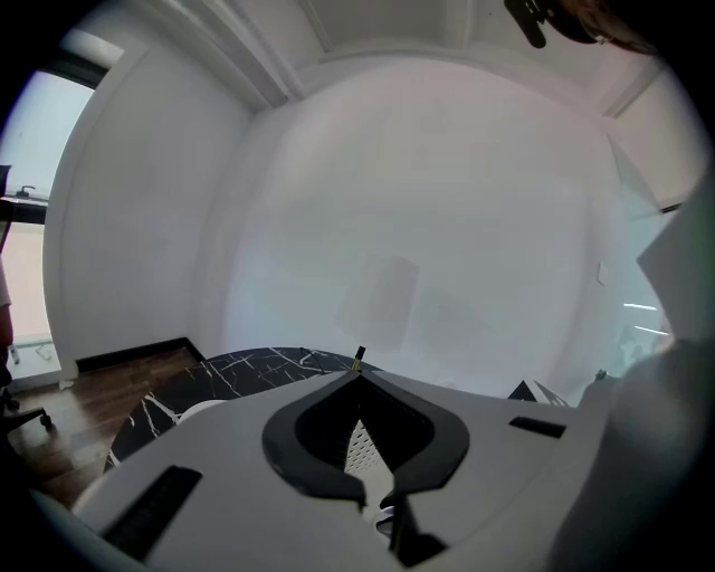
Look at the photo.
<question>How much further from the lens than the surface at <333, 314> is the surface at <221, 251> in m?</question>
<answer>Depth-wise, the surface at <221, 251> exceeds the surface at <333, 314> by 0.200 metres.</answer>
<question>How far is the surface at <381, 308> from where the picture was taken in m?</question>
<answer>Measured from the camera, the surface at <381, 308> is 0.311 metres away.</answer>
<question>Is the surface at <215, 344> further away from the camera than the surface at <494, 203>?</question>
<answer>Yes.</answer>
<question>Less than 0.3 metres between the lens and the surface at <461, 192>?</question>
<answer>No.</answer>
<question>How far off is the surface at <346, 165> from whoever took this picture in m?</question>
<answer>From where the picture was taken, the surface at <346, 165> is about 0.648 metres away.</answer>
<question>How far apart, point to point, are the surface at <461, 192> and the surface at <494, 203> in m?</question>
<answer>In the real scene, the surface at <461, 192> and the surface at <494, 203> are separated by 0.134 metres, point to point.</answer>
